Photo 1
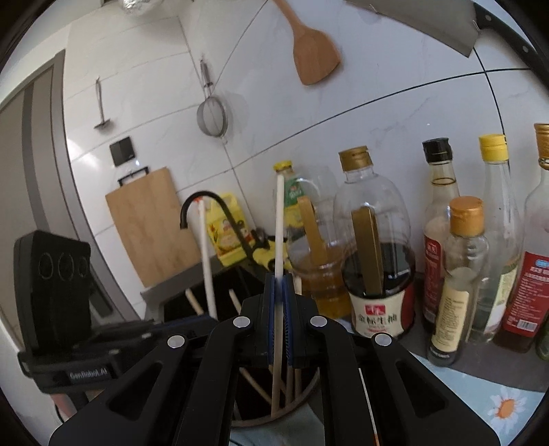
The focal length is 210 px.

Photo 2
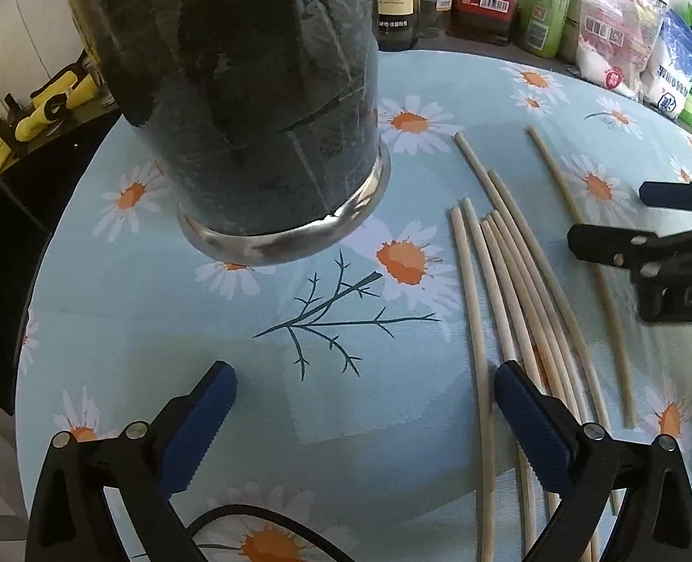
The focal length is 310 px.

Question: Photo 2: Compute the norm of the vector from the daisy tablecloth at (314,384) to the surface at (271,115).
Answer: 94 millimetres

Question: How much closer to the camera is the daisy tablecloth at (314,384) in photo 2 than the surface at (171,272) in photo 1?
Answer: 574 millimetres

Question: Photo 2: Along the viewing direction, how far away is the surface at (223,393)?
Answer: 101 millimetres

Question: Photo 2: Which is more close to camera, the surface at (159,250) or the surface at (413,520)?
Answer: The surface at (413,520)

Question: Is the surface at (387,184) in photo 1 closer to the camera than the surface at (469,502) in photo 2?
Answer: No

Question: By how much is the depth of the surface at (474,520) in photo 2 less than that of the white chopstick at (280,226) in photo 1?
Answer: 58 millimetres

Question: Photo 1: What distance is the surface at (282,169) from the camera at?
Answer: 408 millimetres

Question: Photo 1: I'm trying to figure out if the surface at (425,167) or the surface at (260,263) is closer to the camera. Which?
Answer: The surface at (425,167)

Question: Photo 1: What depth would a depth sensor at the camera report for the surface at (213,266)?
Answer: 747 millimetres

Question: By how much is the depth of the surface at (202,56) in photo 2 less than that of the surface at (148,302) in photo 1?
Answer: 589 millimetres

